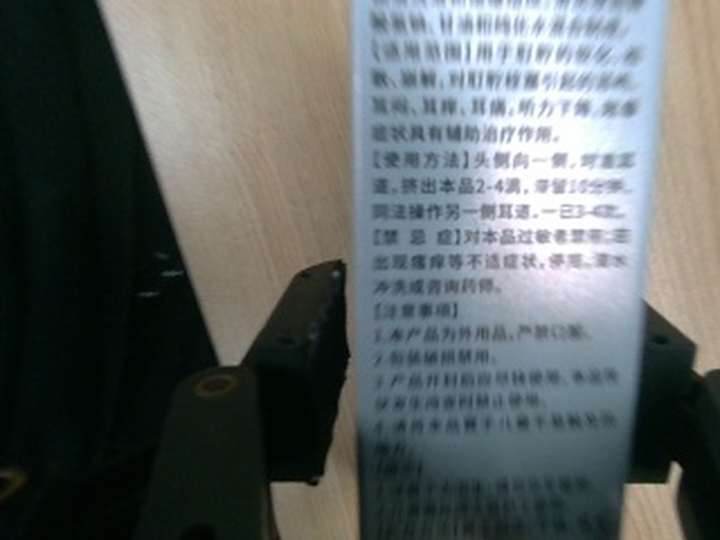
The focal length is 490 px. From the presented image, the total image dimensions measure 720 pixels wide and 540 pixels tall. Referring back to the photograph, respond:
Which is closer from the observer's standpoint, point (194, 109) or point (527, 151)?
point (527, 151)

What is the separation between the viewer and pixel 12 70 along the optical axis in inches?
6.28

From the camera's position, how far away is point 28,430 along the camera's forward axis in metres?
0.19

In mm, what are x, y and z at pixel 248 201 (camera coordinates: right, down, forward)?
(-32, -20, 148)

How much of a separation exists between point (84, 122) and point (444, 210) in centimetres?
15.5

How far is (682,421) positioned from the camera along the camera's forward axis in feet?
0.21

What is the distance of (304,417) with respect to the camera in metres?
0.07

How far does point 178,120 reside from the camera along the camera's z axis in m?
0.14

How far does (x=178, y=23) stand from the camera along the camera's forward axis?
141mm

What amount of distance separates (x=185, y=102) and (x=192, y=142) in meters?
0.01

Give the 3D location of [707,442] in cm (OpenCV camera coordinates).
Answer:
(4.4, 2.2, 5.8)

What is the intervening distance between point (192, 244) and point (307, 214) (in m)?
0.04

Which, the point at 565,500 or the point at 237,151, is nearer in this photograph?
the point at 565,500

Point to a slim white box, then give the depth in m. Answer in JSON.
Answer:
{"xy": [498, 169], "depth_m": 0.046}

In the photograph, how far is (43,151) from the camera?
165 mm

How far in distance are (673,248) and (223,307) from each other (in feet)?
0.45

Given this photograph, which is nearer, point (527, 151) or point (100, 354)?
point (527, 151)

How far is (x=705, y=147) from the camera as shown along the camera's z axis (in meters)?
0.13
